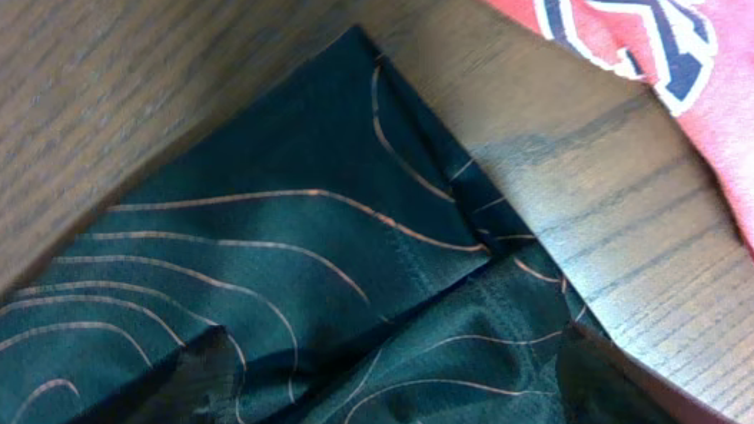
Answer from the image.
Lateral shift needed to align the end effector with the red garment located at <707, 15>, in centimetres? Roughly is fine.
I'd say 8cm right.
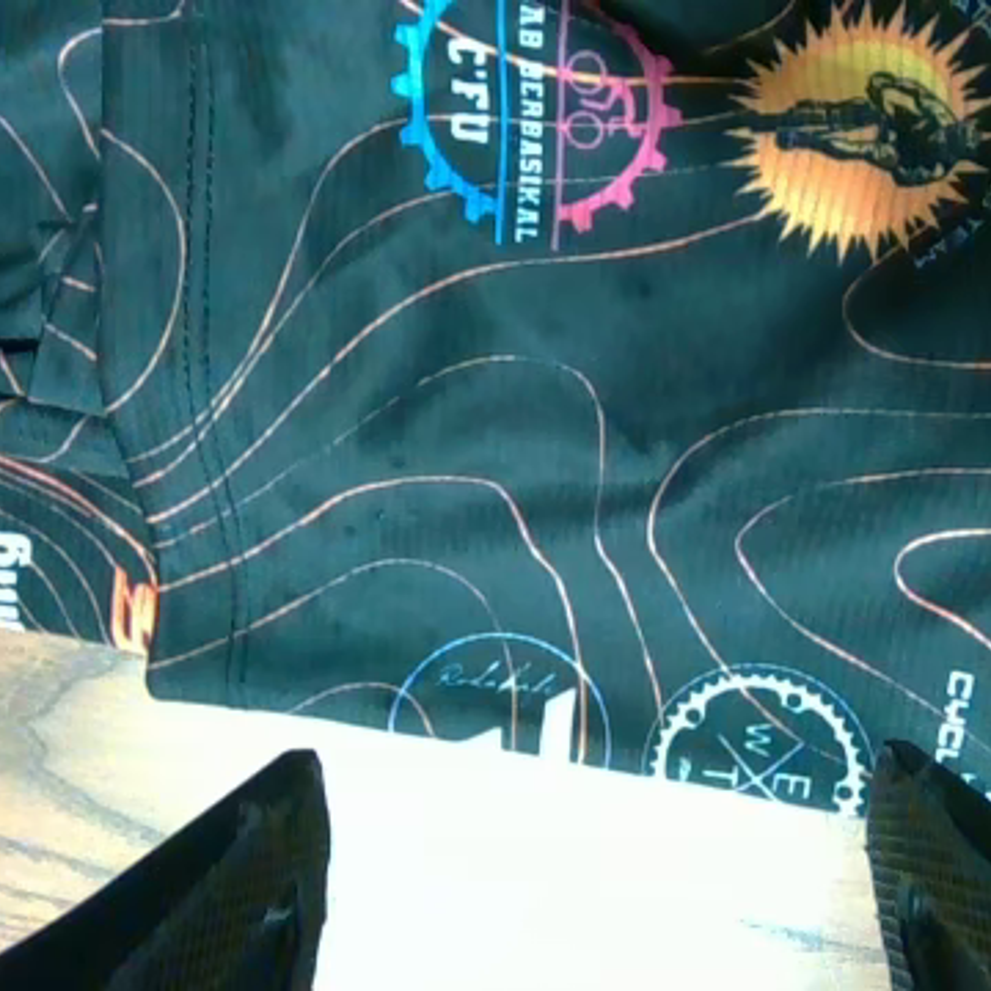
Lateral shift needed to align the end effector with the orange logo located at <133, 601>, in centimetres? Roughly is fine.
I'd say 10cm left.
